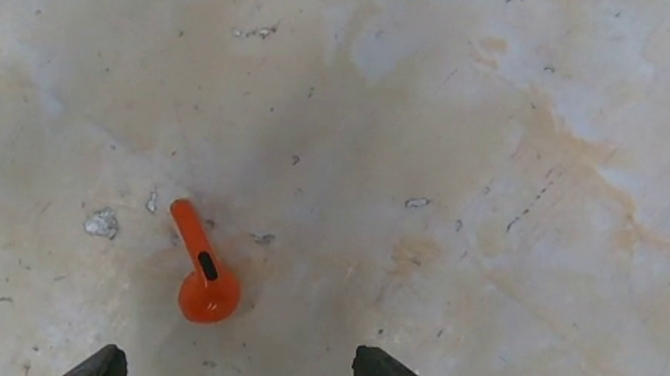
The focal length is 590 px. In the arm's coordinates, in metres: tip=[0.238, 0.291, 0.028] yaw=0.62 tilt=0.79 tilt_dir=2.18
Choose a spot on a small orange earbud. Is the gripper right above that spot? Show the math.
Small orange earbud: at (210, 290)
Spot straight below the gripper: (244, 344)
Offset right in the picture ~ -0.009 m
Offset up in the picture ~ 0.016 m
Picture right, in the arm's axes = (cos(yaw), sin(yaw)) = (cos(0.62), sin(0.62)) = (0.814, 0.581)
Picture up, in the arm's axes = (-sin(yaw), cos(yaw)) = (-0.581, 0.814)
Move = offset right * picture right + offset up * picture up = -0.009 * (0.814, 0.581) + 0.016 * (-0.581, 0.814) = (-0.017, 0.008) m
Target = tip + move = (0.238, 0.291) + (-0.017, 0.008) = (0.221, 0.299) m
Distance to move = sqrt((-0.017)**2 + 0.008**2) = 0.019 m
Lined up (within 0.02 m)? 0.019 < 0.02, so yes
